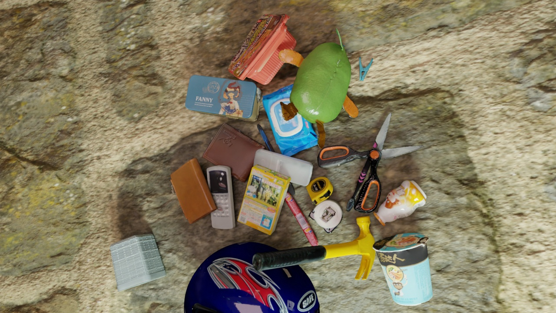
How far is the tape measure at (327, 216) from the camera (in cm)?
88.0
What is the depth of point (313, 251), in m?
0.759
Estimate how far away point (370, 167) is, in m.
0.854
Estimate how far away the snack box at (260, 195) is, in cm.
89.9
